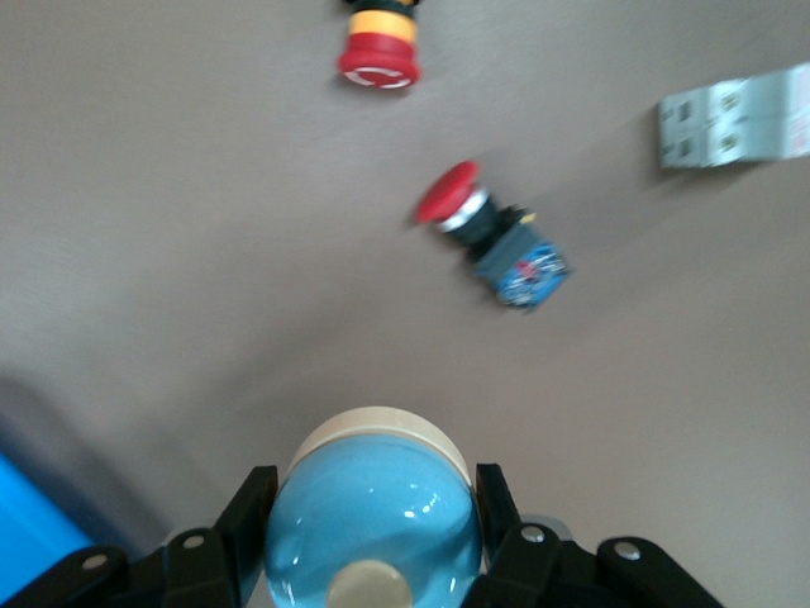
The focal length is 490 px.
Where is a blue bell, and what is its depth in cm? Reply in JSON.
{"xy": [375, 513], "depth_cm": 11.3}
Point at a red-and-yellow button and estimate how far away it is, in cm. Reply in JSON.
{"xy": [377, 44], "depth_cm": 20.9}
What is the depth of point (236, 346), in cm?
26.8
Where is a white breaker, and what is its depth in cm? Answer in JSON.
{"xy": [733, 120], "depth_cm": 22.1}
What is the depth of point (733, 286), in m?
0.29
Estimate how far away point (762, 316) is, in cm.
29.7
